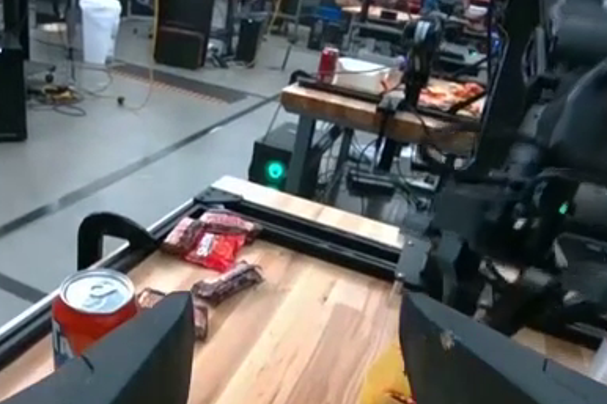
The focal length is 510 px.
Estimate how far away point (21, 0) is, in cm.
370.3
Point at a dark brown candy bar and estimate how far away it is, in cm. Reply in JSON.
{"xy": [241, 279], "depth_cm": 63.3}
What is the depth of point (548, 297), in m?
0.374
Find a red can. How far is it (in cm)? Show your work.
Pixel: (93, 307)
Opposite edges: (52, 332), (126, 279)
Size in pixels = sqrt((126 - 52)**2 + (332 - 279)**2) = 91 px
Real size ~ 6.7 cm
Distance = focal length * real size / size in pixels = 510 * 6.7 / 91 = 37.5 cm
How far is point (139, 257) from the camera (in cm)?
64.8
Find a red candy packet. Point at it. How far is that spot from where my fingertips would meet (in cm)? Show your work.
Where the fingertips would meet: pixel (303, 319), depth ~ 11.0 cm
Red candy packet: pixel (213, 252), depth ~ 68.2 cm
Forward = object depth - fingertip depth = 68.2 - 11.0 = 57.2 cm
Right of the fingertips ~ -6.8 cm
Down from the fingertips ~ 1.0 cm
Distance = sqrt(forward**2 + right**2 + down**2) = sqrt(57.2**2 + (-6.8)**2 + 1.0**2) = 57.6 cm
